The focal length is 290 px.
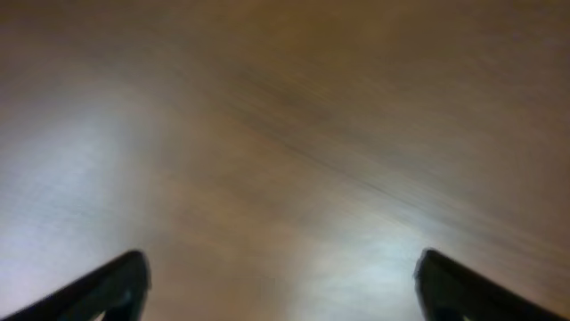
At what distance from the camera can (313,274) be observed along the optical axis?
24.7 centimetres

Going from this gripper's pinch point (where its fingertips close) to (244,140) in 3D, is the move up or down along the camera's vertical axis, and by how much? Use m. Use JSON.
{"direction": "up", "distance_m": 0.048}

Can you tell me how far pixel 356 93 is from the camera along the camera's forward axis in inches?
6.88

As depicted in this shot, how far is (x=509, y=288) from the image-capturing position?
0.780 ft

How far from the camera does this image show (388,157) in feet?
0.63

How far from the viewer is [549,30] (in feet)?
0.50

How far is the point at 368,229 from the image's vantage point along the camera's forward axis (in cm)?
22.1

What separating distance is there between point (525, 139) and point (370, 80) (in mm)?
107

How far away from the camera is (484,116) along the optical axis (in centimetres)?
17.6

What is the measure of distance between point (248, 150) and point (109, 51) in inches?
4.11

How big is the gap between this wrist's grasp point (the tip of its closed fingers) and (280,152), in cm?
10.9

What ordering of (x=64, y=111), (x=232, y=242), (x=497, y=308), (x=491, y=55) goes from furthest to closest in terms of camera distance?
(x=232, y=242) → (x=64, y=111) → (x=491, y=55) → (x=497, y=308)

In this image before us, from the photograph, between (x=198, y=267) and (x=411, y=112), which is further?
(x=198, y=267)

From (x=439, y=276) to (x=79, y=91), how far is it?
22.4 centimetres

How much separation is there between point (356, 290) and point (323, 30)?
21.1 cm

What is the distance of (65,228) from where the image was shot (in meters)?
0.25

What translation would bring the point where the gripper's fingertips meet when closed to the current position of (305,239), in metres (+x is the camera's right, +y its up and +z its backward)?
(0.017, -0.028, -0.135)

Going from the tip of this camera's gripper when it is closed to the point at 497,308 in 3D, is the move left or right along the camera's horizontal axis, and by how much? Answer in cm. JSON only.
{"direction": "right", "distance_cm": 4.6}

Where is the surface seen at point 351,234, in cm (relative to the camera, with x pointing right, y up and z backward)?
(5.1, -5.7, -22.5)

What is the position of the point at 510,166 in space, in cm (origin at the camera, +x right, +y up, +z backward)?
(14.9, -0.3, -18.9)

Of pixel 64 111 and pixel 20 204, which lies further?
pixel 20 204

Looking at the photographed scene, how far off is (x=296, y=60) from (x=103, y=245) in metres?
0.23

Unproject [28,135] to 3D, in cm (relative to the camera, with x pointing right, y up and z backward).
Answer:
(-18.7, 1.9, -20.7)

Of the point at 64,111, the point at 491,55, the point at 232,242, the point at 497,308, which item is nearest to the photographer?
the point at 497,308

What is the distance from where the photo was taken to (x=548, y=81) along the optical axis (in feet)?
0.54

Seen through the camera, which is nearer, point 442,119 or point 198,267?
point 442,119

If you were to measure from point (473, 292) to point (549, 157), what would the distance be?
17.5 centimetres
